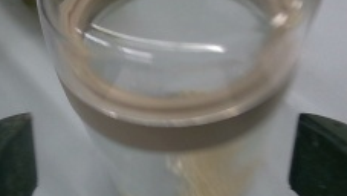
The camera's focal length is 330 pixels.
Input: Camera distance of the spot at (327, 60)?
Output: 0.210 m.
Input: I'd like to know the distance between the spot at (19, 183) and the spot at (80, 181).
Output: 0.101 m.
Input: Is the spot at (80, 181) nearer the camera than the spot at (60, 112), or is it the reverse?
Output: The spot at (80, 181).
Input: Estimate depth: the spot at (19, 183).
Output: 0.075 m.
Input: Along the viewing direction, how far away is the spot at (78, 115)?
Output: 0.184 m.
